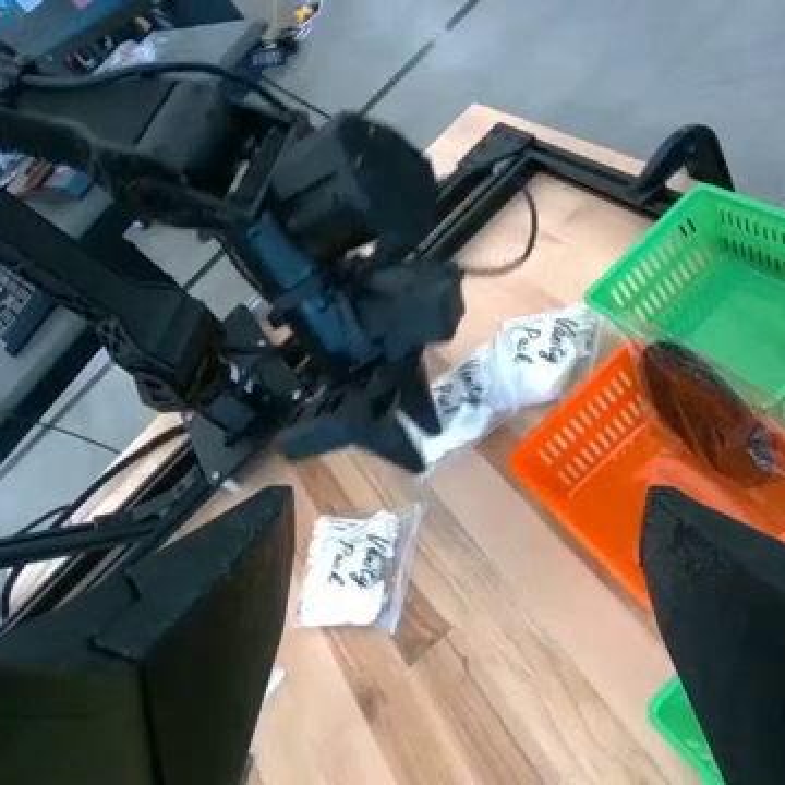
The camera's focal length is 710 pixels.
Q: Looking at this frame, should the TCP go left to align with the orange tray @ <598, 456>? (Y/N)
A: N
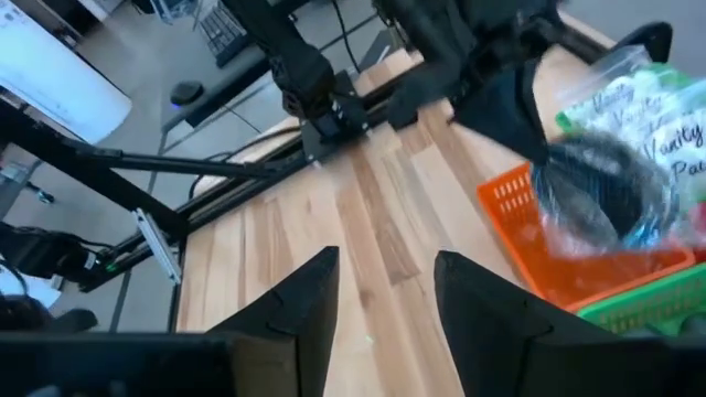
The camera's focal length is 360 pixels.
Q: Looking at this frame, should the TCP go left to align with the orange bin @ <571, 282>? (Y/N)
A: N
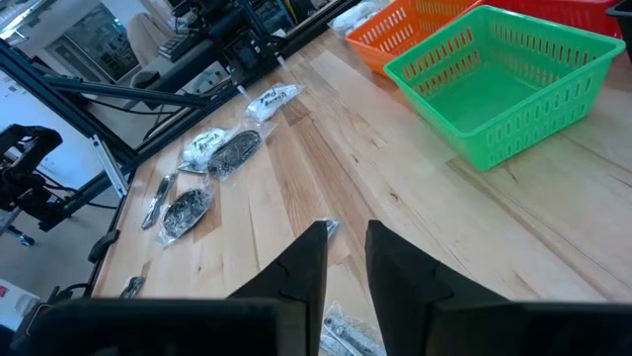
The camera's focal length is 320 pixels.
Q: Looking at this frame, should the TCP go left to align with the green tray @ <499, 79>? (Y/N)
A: N
